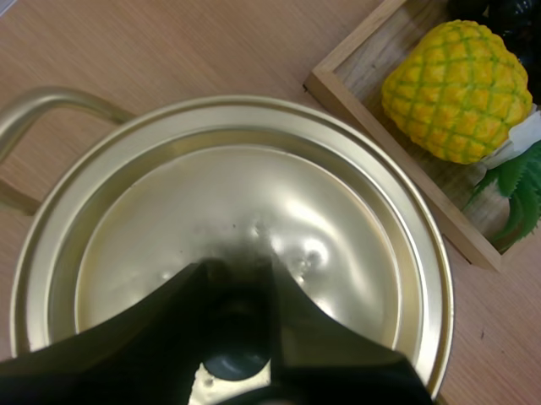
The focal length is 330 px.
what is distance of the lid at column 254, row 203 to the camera 139 mm.
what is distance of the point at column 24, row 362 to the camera 62 mm.
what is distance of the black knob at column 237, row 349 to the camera 117 mm.
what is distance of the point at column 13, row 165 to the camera 189 mm.
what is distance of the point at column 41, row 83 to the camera 188 mm.
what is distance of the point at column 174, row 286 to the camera 111 mm.
